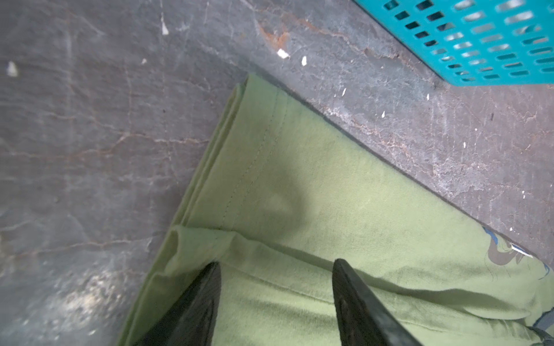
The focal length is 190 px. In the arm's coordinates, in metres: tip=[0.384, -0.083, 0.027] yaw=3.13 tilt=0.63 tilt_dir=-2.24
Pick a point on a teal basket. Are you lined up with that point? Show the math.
Teal basket: at (483, 42)
Spot straight below the gripper: (265, 267)
Gap right in the picture: about 0.129 m
Gap up in the picture: about 0.123 m
Picture right, in the arm's axes = (cos(yaw), sin(yaw)) = (cos(3.13), sin(3.13)) = (-1.000, 0.012)
Picture up, in the arm's axes = (-sin(yaw), cos(yaw)) = (-0.012, -1.000)
Move = gap right * picture right + gap up * picture up = 0.129 * (-1.000, 0.012) + 0.123 * (-0.012, -1.000) = (-0.130, -0.121) m
Target = tip + move = (0.384, -0.083) + (-0.130, -0.121) = (0.254, -0.204) m
Length of the move = sqrt((-0.130)^2 + (-0.121)^2) = 0.178 m
Lined up (within 0.02 m)? 0.178 >= 0.02, so no
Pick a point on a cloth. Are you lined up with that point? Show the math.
Cloth: at (293, 201)
Spot straight below the gripper: (265, 267)
Gap right in the picture: about 0.017 m
Gap up in the picture: about 0.033 m
Picture right, in the arm's axes = (cos(yaw), sin(yaw)) = (cos(3.13), sin(3.13)) = (-1.000, 0.012)
Picture up, in the arm's axes = (-sin(yaw), cos(yaw)) = (-0.012, -1.000)
Move = gap right * picture right + gap up * picture up = 0.017 * (-1.000, 0.012) + 0.033 * (-0.012, -1.000) = (-0.017, -0.033) m
Target = tip + move = (0.384, -0.083) + (-0.017, -0.033) = (0.367, -0.116) m
Length of the move = sqrt((-0.017)^2 + (-0.033)^2) = 0.037 m
Lined up (within 0.02 m)? 0.037 >= 0.02, so no
